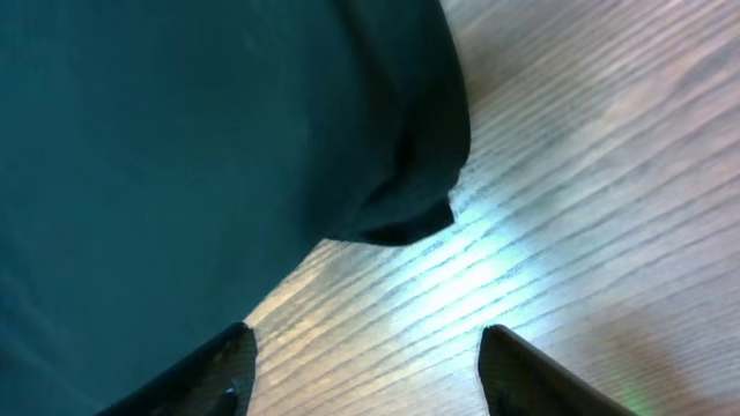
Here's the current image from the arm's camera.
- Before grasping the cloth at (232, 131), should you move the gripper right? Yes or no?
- No.
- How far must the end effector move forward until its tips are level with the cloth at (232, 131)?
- ~2.8 inches.
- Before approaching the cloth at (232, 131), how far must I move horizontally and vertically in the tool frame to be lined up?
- Left by 2.1 inches and up by 1.5 inches.
